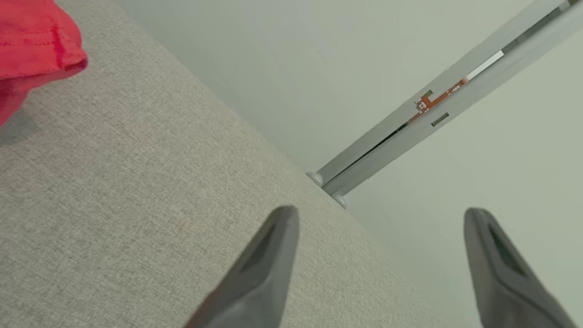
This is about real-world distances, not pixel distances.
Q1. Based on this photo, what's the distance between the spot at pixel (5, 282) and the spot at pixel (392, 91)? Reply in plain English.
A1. The distance is about 60.7 cm.

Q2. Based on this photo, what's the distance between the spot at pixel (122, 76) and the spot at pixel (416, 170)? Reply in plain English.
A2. The distance is about 55.9 cm.

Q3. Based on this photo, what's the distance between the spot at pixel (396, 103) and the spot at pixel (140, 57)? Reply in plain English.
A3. The distance is about 44.6 cm.

